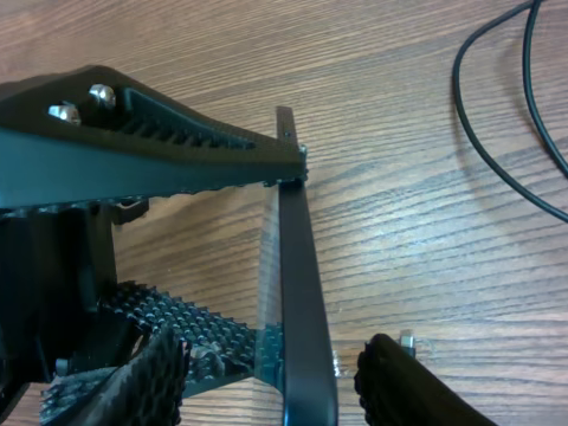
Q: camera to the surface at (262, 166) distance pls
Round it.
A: 10 cm
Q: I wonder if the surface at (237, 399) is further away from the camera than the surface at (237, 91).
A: Nope
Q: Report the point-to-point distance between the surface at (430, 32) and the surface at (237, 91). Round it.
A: 17 cm
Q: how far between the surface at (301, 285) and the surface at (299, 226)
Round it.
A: 2 cm
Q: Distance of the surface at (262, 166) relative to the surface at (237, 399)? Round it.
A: 23 cm
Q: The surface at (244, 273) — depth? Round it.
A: 30 cm
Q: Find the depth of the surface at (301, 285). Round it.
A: 7 cm
